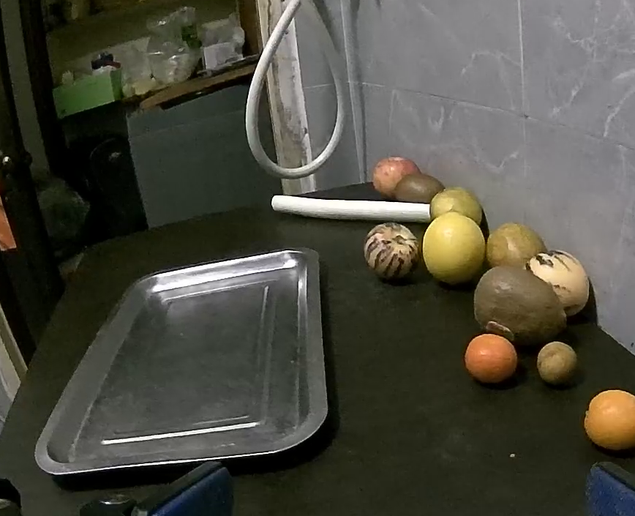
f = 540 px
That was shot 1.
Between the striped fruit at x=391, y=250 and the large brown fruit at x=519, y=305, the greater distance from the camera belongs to the striped fruit.
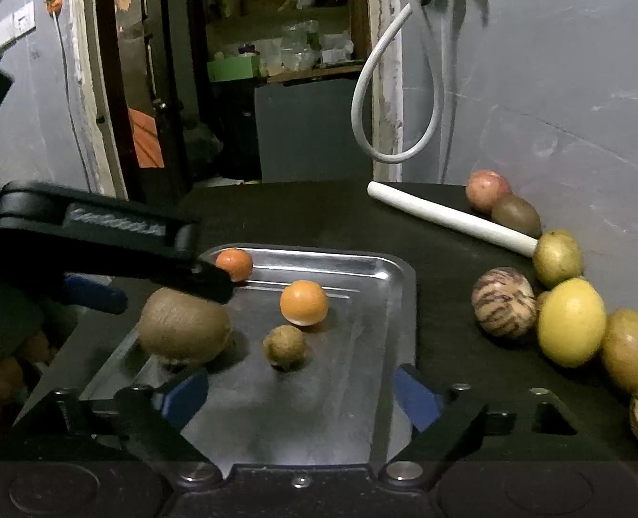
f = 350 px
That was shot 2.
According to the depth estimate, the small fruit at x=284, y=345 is 22 centimetres from the camera.
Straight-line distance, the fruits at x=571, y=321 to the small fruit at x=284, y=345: 19 centimetres.
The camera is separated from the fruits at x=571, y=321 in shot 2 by 19 centimetres.
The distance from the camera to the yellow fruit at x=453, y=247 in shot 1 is 45 centimetres.
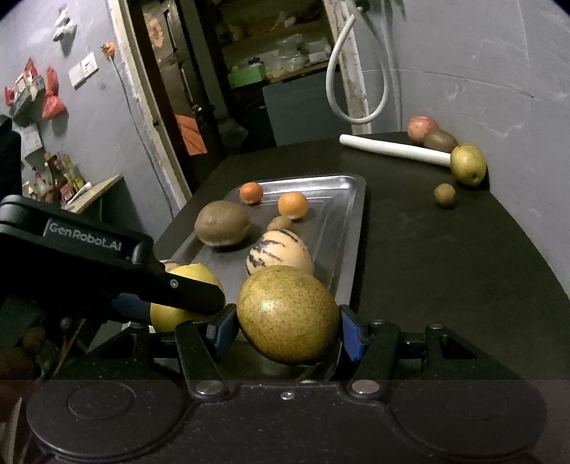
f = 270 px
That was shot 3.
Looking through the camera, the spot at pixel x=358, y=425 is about 4 centimetres away.
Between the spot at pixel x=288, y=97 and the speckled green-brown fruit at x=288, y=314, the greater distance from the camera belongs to the spot at pixel x=288, y=97.
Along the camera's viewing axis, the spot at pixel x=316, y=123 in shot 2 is 109 centimetres out.
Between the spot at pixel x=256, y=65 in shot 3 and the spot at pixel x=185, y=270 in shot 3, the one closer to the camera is the spot at pixel x=185, y=270 in shot 3.
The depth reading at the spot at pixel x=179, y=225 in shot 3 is 39 centimetres.
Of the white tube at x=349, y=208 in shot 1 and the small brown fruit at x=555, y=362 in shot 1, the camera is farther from the white tube.
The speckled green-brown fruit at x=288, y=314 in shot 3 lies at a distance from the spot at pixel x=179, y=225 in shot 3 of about 33 centimetres.
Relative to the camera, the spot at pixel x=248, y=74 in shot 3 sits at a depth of 167 centimetres.
